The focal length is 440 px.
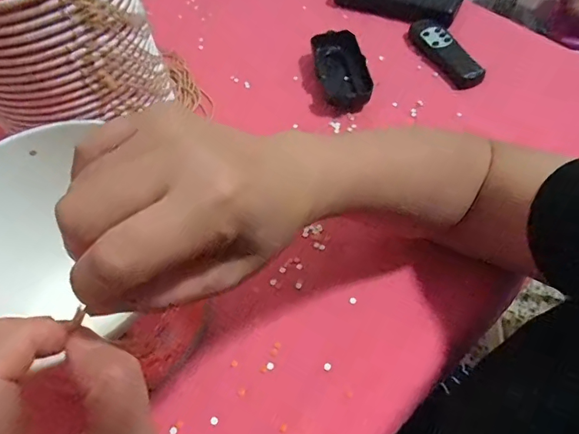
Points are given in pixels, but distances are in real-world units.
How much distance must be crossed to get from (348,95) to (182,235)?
37.2 centimetres

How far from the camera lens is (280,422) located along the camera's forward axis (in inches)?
12.18

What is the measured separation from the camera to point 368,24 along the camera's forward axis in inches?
22.02

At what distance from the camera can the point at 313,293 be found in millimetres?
361

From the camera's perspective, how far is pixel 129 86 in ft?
1.28

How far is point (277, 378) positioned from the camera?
0.33 m

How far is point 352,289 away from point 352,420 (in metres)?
0.10

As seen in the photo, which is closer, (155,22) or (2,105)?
(2,105)

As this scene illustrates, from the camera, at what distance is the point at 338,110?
47.4cm

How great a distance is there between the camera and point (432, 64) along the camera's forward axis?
0.51 metres

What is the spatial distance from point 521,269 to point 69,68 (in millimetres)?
380

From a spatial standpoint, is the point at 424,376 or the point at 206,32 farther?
the point at 206,32

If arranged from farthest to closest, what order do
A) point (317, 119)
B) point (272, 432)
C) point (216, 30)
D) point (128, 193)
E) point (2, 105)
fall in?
point (216, 30) → point (317, 119) → point (2, 105) → point (272, 432) → point (128, 193)

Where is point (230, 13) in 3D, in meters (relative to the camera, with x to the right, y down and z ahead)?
(-0.077, -0.266, 0.576)

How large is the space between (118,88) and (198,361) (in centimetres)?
24.0

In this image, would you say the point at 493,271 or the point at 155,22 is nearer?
the point at 493,271

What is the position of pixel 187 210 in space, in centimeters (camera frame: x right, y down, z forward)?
(-3.3, -0.2, 14.5)

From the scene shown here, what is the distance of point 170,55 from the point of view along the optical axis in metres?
0.54

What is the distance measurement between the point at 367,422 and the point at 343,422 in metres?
0.02

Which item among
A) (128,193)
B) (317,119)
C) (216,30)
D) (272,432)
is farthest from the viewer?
(216,30)

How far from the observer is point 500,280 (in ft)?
1.10

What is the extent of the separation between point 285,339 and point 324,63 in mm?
322

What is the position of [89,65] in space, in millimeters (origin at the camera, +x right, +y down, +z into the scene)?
(-159, -121, 351)
